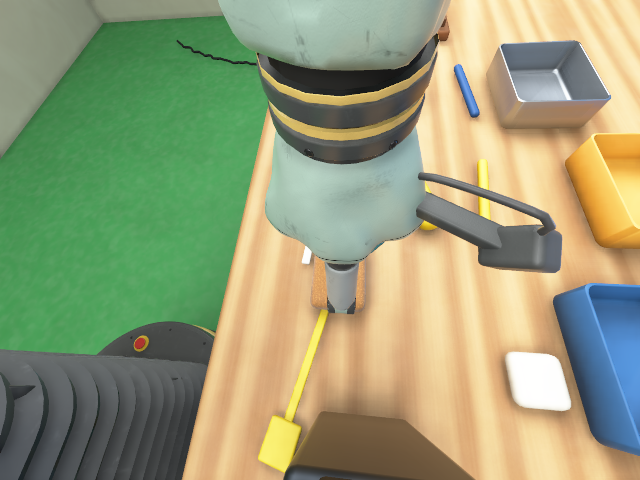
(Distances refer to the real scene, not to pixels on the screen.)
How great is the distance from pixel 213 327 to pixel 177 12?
258.1 centimetres

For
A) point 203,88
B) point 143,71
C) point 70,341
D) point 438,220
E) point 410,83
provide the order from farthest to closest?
point 143,71
point 203,88
point 70,341
point 438,220
point 410,83

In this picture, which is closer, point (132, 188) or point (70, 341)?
point (70, 341)

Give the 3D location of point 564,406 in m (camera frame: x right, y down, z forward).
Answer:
(0.227, 0.155, 0.249)

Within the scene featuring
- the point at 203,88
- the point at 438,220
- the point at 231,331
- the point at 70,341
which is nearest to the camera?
the point at 438,220

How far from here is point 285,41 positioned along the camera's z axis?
0.214 ft

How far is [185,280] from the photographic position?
47.26 inches

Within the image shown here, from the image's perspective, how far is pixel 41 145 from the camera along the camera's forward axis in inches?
66.11

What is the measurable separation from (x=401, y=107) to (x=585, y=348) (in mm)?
324

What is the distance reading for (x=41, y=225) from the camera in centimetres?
140.4

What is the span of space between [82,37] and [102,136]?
119.8 cm

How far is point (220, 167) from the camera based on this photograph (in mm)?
1475

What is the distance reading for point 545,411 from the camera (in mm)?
262

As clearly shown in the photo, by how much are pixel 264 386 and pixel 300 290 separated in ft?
0.366

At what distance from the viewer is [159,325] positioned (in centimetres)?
86.9

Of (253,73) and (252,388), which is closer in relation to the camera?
(252,388)

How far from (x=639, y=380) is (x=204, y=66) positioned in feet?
7.928

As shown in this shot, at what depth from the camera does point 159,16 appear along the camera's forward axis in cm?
222.9

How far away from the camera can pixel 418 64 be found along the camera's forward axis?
8.2 centimetres

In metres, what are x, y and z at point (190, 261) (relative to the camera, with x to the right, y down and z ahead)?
(-0.599, 0.099, 1.240)

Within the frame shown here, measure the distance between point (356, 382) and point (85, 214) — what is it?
172.4 centimetres

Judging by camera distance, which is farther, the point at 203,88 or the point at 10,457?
the point at 203,88

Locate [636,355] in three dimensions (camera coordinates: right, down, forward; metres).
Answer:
(0.323, 0.118, 0.273)
